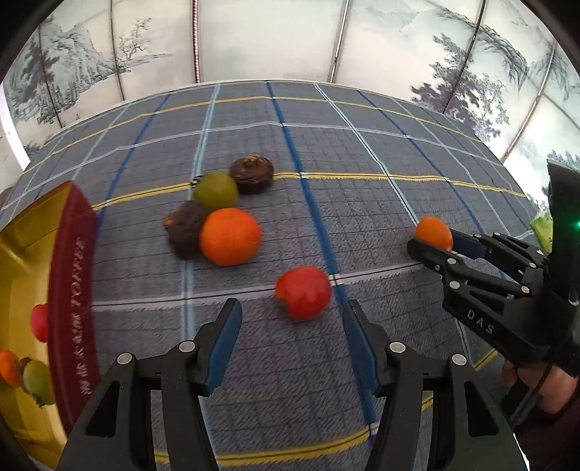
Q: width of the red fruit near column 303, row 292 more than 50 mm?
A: no
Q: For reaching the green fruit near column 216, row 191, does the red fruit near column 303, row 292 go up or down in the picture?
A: up
